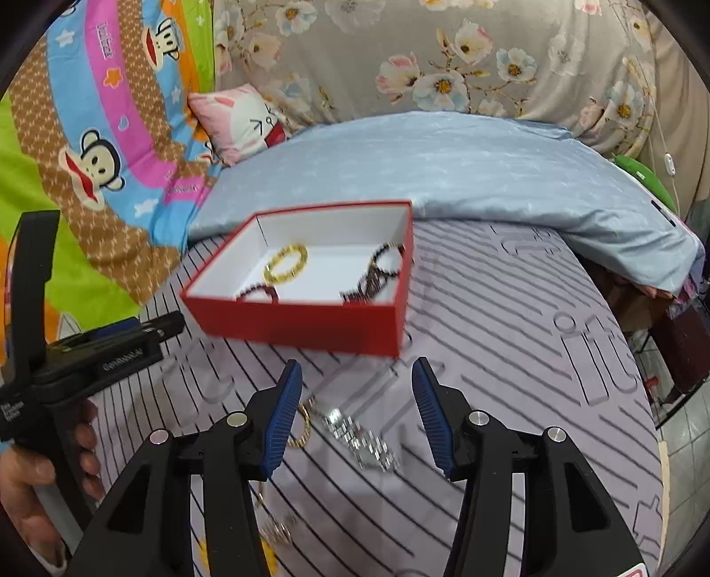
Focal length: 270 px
The z-distance from the camera to the pink pillow seen at (239, 120) is 77 cm.
The camera is separated from the bed seen at (510, 337) by 23 cm.
In this photo, of the pale blue quilt seen at (443, 168) and point (326, 124), the one closer to the camera is the pale blue quilt seen at (443, 168).
